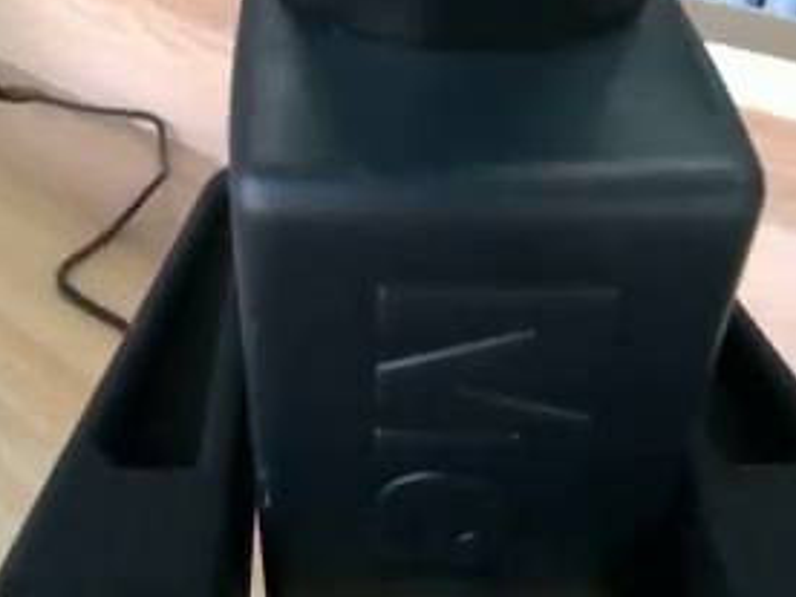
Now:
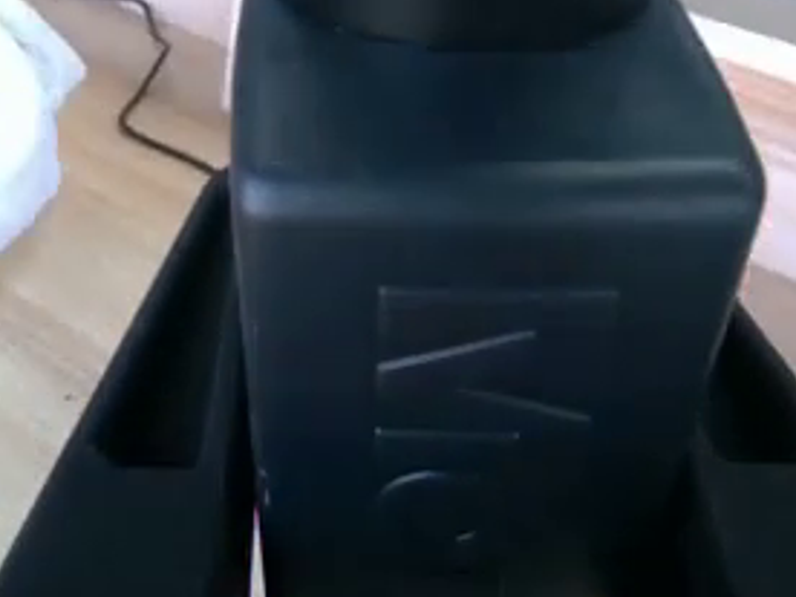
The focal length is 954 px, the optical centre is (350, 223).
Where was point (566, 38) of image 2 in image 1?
on the gripper
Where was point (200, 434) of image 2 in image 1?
on the gripper
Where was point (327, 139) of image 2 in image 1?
on the gripper
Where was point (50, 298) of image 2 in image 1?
out of view
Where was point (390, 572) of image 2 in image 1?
on the gripper
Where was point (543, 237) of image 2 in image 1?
on the gripper
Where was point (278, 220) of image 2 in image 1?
on the gripper
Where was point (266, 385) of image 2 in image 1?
on the gripper
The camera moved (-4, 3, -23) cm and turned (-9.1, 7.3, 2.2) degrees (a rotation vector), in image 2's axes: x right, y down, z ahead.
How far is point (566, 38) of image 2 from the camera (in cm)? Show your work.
Match in image 1: it moves with the camera, so can't triangulate
Estimated depth ≈ 7.0 cm
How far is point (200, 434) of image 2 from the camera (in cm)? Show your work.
Match in image 1: it moves with the camera, so can't triangulate
Estimated depth ≈ 8.6 cm
